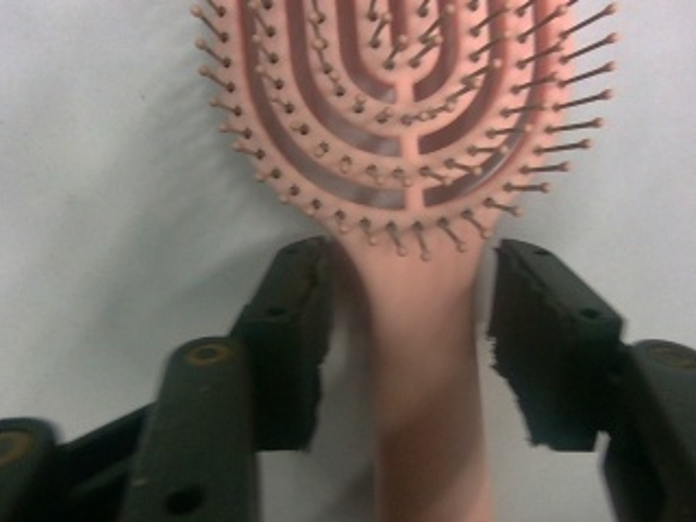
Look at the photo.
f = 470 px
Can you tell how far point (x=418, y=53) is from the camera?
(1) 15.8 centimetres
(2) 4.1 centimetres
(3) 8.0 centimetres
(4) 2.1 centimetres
(3) 8.0 centimetres
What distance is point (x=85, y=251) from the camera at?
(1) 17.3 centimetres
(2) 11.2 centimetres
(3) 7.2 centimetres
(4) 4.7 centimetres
(2) 11.2 centimetres
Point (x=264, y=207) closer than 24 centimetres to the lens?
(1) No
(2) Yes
(2) Yes
